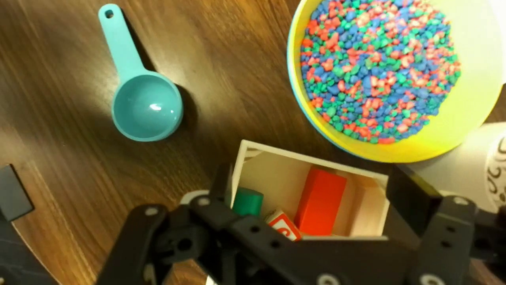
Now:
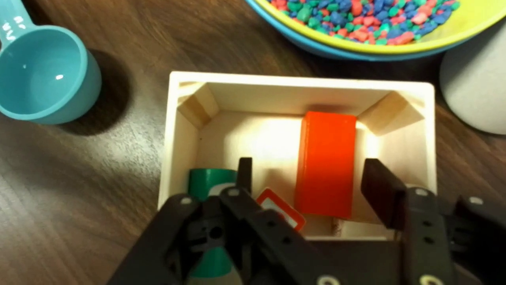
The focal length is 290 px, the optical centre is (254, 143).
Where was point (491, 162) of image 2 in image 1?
hidden
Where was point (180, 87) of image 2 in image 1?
[247, 151]
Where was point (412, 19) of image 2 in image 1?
[397, 127]
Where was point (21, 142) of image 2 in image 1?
[117, 142]
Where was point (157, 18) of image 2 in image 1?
[225, 69]
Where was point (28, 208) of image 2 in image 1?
[117, 189]
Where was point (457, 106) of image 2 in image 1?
hidden
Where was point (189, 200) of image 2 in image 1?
on the gripper
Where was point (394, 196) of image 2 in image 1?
on the gripper
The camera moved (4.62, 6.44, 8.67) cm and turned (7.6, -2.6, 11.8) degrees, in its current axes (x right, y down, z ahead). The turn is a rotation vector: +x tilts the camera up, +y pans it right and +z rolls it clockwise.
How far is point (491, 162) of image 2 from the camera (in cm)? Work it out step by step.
Match in image 1: hidden, so can't triangulate
Depth ~ 20.3 cm
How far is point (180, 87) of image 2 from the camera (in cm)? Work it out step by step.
Match in image 1: (247, 151)
Lens distortion: small
Without the rotation = (247, 151) rotated by (-7.6, 2.6, -11.8) degrees = (266, 190)
Disparity in y = 190 - 87 = 103 px
Pixels from centre = 190 - 143 = 47 px
Depth = (focal length * move down - pixels from centre * move ahead) / disparity = (290 * 6.44 - 47 * 8.67) / 103 = (1867.6 - 407.49) / 103 = 1460.11 / 103 = 14.2 cm
